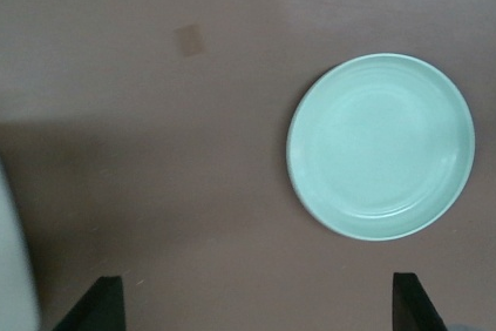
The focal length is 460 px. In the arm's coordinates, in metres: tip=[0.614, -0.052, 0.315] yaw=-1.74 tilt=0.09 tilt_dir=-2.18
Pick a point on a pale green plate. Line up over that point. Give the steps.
Pale green plate: at (381, 142)
Spot straight below the gripper: (254, 132)
Error right in the image ~ 0.138 m
Error up in the image ~ -0.014 m
Image right, in the arm's axes = (cos(yaw), sin(yaw)) = (cos(-1.74), sin(-1.74)) = (-0.168, -0.986)
Image up, in the arm's axes = (-sin(yaw), cos(yaw)) = (0.986, -0.168)
Move = error right * image right + error up * image up = 0.138 * (-0.168, -0.986) + (-0.014) * (0.986, -0.168) = (-0.037, -0.134) m
New position = tip + move = (0.614, -0.052) + (-0.037, -0.134) = (0.577, -0.186) m
Distance to move = sqrt((-0.037)**2 + (-0.134)**2) = 0.139 m
Already lined up (within 0.02 m)? 0.139 >= 0.02, so no
